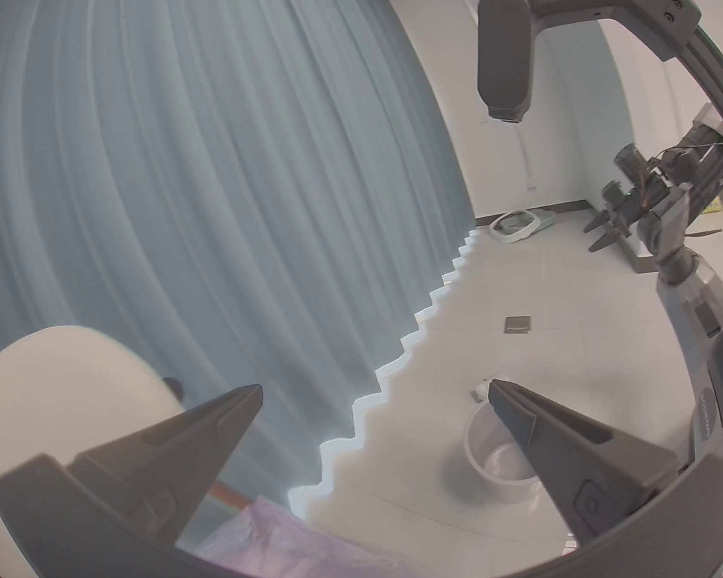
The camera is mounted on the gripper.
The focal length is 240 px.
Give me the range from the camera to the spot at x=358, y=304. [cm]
94.8 centimetres
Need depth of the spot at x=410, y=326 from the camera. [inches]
46.4 inches
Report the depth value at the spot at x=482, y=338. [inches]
39.3 inches
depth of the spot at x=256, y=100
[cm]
54.0 centimetres
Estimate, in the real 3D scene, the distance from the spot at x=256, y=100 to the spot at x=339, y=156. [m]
0.375 metres
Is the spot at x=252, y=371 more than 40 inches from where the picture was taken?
No
